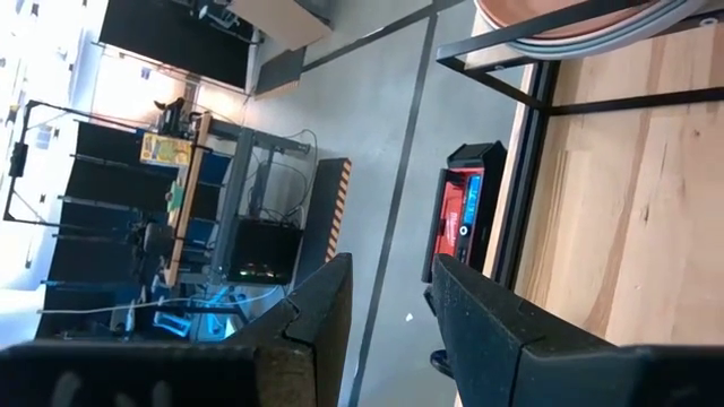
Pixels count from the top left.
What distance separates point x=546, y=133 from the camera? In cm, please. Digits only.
40.7
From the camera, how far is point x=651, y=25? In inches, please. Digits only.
8.4
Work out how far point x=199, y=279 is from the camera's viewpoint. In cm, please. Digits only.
280.7
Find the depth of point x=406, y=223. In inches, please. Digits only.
75.1
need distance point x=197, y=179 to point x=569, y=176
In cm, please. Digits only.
265.4
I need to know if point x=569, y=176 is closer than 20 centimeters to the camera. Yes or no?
no
